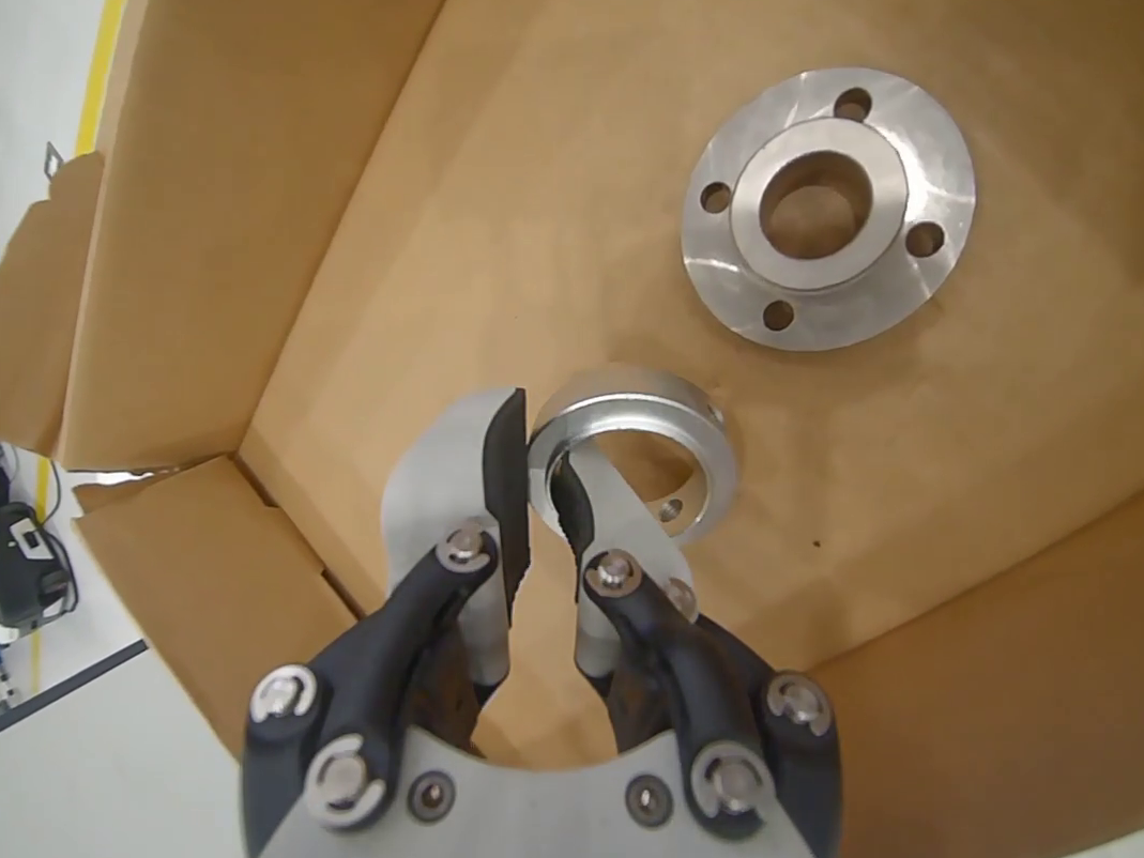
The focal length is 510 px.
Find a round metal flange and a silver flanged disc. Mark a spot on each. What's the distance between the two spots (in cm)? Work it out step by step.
Round metal flange: pixel (607, 399), depth ≈ 10.9 cm
Silver flanged disc: pixel (826, 215), depth ≈ 10.9 cm
Gap across the image ≈ 6.3 cm
Depth gap = 10.9 - 10.9 = 0.0 cm
Distance = √(gap across the image² + depth gap²) = √(6.3² + 0.0²) = 6.3 cm
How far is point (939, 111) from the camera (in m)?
0.09
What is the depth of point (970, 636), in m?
0.10
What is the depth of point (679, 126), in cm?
11.8
